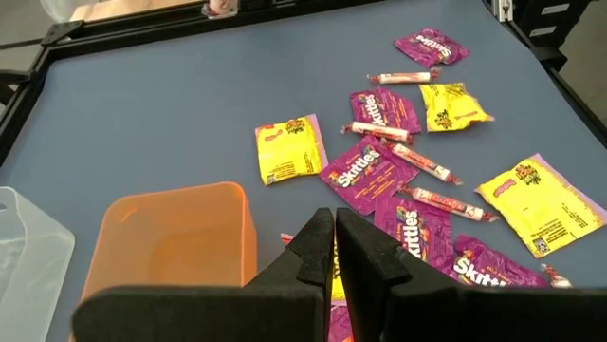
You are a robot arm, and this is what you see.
Is more or less of the orange bin near [177, 238] found on the photo's left half than on its right half? more
Would shoving the yellow packet near [551, 214] leftward bring it closer to the middle of the picture? yes
